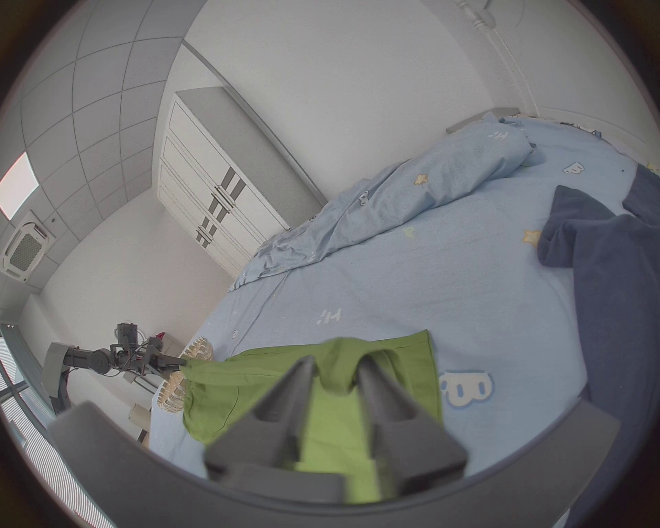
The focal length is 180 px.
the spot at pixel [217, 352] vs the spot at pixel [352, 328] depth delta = 25.4 centimetres
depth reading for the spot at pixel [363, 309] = 27.2 centimetres
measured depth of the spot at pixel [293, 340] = 32.4 centimetres
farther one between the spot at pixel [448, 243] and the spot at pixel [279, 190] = The spot at pixel [279, 190]
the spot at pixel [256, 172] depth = 119.9 centimetres
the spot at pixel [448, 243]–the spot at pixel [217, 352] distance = 71.1 centimetres
